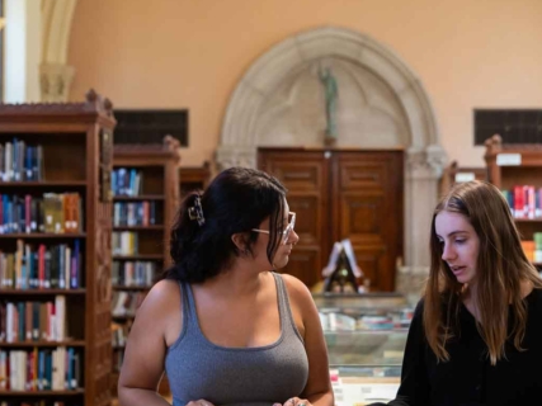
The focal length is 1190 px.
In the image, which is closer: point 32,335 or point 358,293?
point 32,335

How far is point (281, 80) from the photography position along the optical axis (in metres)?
15.4

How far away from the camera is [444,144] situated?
15.1 m

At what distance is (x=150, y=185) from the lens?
11.3 meters

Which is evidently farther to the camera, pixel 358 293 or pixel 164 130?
pixel 164 130

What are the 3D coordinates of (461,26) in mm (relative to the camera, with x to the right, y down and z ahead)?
(2432, -2262, 15149)

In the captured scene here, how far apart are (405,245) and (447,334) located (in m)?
13.0

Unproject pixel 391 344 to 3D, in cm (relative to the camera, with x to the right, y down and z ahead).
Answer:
(56, 65, 553)

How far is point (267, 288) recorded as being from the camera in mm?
2574

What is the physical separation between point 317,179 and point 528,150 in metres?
5.49

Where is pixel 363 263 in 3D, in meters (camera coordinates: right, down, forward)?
(1.20, 0.78, 15.49)

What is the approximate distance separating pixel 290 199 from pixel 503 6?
368 cm

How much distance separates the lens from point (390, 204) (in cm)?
1553

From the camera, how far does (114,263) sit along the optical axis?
11249 mm

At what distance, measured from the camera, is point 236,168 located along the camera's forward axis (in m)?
2.65

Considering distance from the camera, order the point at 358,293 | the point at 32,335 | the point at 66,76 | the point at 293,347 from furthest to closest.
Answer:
1. the point at 66,76
2. the point at 358,293
3. the point at 32,335
4. the point at 293,347

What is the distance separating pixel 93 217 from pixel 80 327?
81cm

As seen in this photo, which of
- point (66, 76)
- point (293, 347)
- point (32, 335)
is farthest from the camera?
point (66, 76)

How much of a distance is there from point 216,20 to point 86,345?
787 cm

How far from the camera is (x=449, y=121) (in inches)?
595

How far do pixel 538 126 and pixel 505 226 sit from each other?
13.0m

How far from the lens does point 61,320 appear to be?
819 centimetres

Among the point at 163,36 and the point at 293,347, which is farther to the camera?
the point at 163,36
